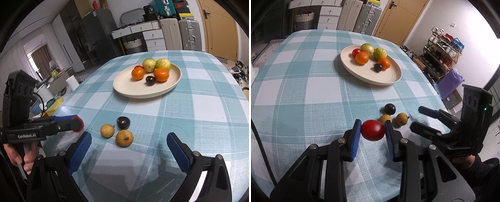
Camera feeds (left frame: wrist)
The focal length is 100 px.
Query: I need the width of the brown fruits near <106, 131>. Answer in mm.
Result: 27 millimetres
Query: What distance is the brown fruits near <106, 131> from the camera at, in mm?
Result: 162 millimetres
